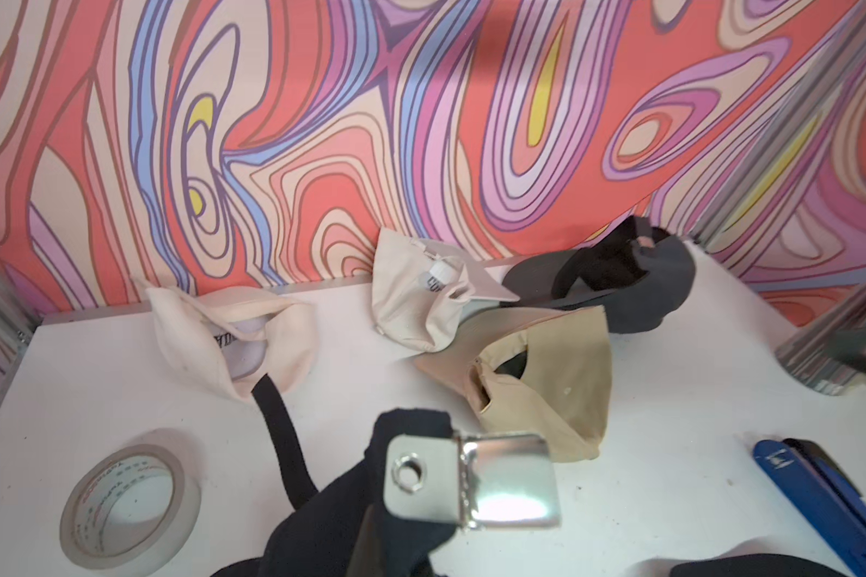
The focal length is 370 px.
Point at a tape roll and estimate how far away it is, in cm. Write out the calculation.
Location: (135, 464)
Endpoints: (87, 473), (171, 557)
Span in the image = √((171 − 87)² + (557 − 473)²) = 119 px
Actual span ≈ 10.4 cm
Distance from the camera = focal length × actual span ÷ span in the image = 370 × 10.4 ÷ 119 = 32.3 cm
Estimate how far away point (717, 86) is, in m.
0.556
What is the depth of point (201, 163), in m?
0.449
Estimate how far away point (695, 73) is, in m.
0.533
